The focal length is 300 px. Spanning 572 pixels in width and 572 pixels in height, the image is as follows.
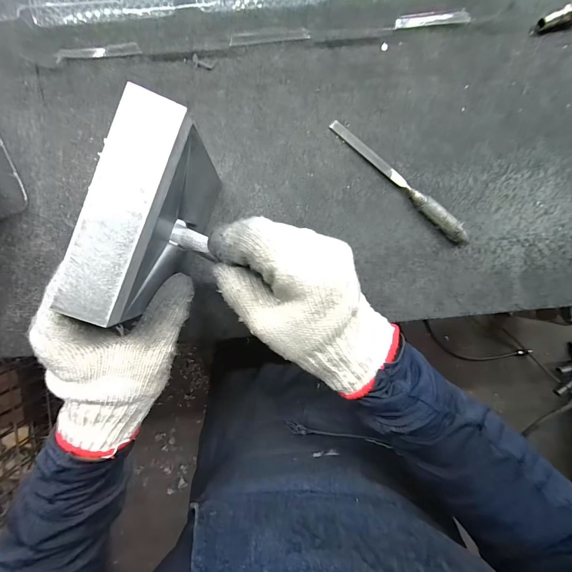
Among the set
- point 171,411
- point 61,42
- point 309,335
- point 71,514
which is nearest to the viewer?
point 309,335

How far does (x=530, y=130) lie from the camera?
310mm

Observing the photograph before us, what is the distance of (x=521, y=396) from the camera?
1.09 metres

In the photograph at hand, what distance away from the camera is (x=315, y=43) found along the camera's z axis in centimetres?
29.4

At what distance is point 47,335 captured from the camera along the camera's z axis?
0.18m

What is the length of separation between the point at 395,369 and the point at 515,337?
1.21 m

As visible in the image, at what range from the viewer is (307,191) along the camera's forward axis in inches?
11.82

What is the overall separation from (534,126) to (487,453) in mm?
320

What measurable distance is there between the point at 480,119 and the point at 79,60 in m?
0.40

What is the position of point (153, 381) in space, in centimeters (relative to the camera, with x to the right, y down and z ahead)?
(-9.7, 7.0, 22.0)

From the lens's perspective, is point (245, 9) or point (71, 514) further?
point (245, 9)

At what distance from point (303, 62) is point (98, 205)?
249 mm

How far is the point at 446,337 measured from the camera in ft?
3.70

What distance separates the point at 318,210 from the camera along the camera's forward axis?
0.30 m

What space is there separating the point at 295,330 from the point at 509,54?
1.188ft

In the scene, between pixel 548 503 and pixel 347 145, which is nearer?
pixel 548 503

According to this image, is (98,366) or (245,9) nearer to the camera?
(98,366)

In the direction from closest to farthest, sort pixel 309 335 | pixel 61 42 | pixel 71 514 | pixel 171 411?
pixel 309 335 → pixel 71 514 → pixel 61 42 → pixel 171 411

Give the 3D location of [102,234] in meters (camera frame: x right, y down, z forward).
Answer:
(-0.102, -0.029, 0.166)

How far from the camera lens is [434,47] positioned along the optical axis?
0.30m

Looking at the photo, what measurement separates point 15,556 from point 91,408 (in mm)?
114

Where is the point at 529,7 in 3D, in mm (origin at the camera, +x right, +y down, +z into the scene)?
(249, -285, 307)

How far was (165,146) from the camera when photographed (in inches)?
6.55
